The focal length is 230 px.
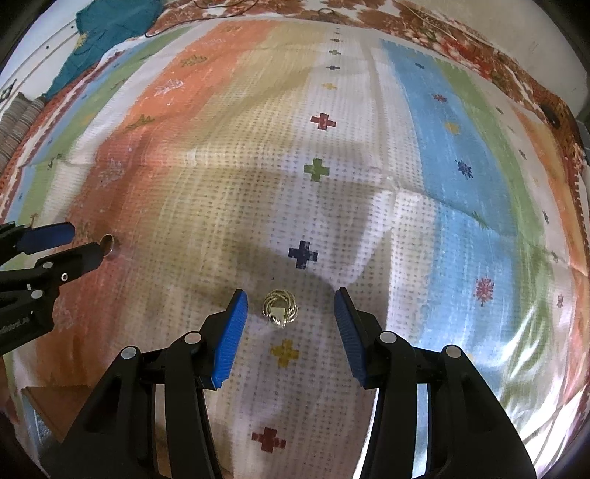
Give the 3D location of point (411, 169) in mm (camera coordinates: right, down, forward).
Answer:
(89, -55, 151)

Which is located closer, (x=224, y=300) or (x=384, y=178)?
(x=224, y=300)

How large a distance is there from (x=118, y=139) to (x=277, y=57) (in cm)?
20.6

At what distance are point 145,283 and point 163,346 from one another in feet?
0.137

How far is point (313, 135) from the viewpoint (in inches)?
6.22

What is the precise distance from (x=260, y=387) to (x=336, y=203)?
11.7cm

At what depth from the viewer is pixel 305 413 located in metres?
0.097

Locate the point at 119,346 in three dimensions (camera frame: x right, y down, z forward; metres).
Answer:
(-0.118, 0.071, 0.107)

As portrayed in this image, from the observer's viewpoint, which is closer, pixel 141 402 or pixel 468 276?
pixel 141 402

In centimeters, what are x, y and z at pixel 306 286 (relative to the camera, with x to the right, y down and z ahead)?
(0.7, 2.5, 12.3)

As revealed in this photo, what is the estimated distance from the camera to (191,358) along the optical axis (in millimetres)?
65

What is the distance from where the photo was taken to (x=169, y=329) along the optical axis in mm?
114

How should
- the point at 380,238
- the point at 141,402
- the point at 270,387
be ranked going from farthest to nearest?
the point at 380,238 > the point at 270,387 > the point at 141,402

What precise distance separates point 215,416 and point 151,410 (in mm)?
67

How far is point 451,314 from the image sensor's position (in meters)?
0.117

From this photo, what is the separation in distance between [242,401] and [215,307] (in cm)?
5.8

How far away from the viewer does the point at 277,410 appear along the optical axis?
3.88 inches

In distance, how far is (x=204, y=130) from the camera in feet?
0.528

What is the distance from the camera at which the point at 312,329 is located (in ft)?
0.376

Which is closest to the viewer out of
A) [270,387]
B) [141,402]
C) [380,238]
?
[141,402]

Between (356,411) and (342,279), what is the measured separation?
78mm

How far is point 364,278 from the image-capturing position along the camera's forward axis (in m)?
0.123

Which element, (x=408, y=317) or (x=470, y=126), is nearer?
(x=408, y=317)
